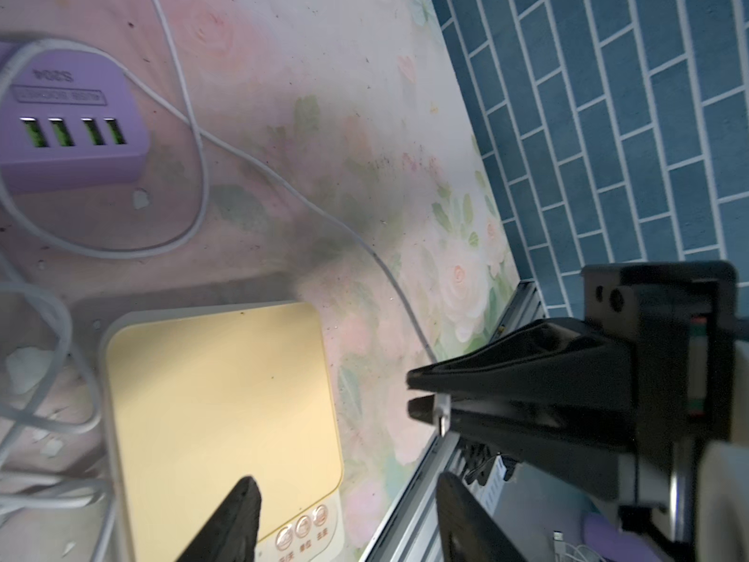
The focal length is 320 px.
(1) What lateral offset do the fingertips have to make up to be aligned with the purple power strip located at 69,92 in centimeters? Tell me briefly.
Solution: My estimate is 13.1 centimeters to the left.
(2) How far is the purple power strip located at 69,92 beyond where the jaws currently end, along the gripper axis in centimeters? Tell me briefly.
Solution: Close to 11.3 centimeters.
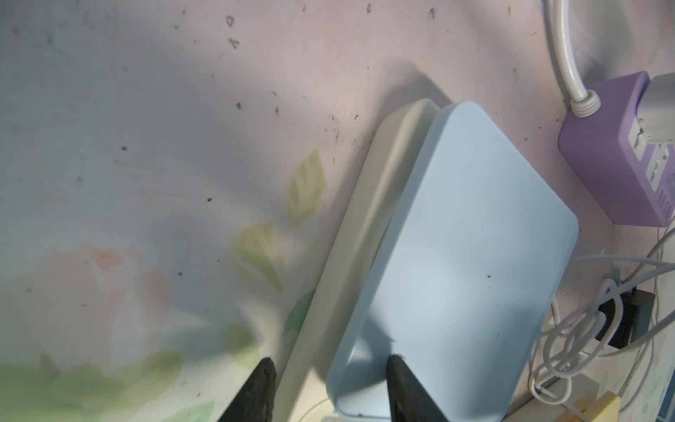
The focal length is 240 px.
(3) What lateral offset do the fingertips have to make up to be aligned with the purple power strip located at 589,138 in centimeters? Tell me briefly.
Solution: My estimate is 18.0 centimeters to the right.
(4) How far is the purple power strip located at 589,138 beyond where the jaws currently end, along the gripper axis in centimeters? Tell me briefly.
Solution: Close to 11.0 centimeters.
